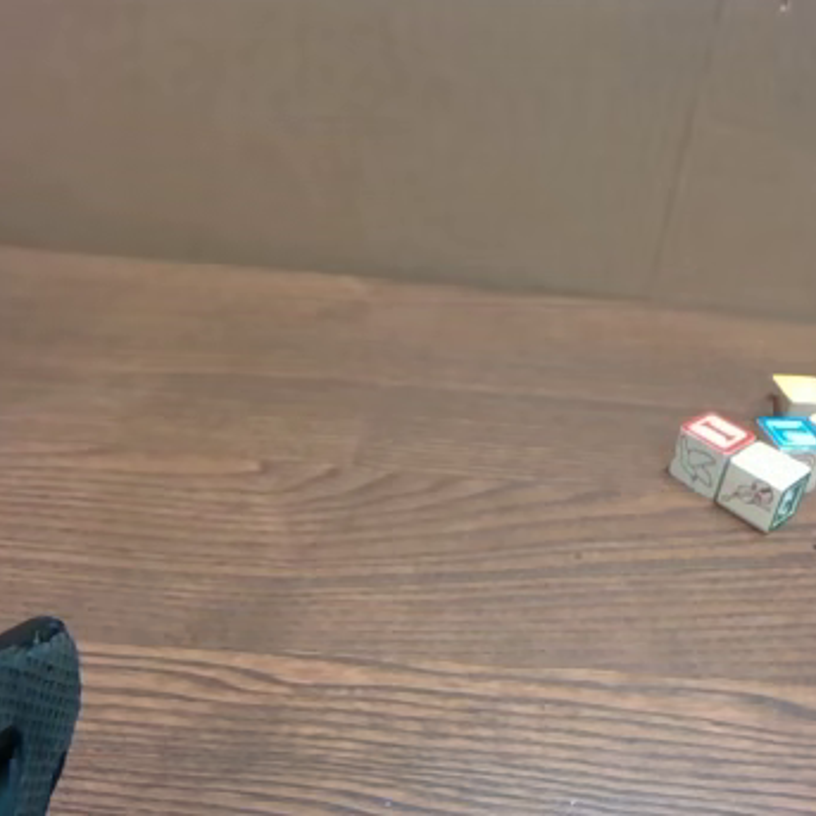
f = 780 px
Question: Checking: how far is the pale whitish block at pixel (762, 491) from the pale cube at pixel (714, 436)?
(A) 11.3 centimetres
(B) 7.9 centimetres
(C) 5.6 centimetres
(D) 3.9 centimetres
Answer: (D)

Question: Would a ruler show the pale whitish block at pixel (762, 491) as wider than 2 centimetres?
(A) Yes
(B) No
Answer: (A)

